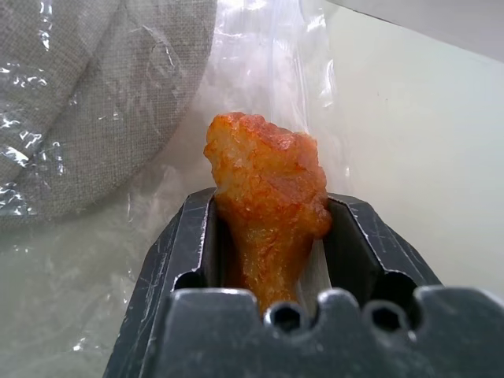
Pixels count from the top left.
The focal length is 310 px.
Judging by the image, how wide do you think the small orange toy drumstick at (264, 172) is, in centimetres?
roughly 2.9 cm
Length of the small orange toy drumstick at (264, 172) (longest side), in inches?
roughly 1.9 in
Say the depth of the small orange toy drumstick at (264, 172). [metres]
roughly 0.082 m
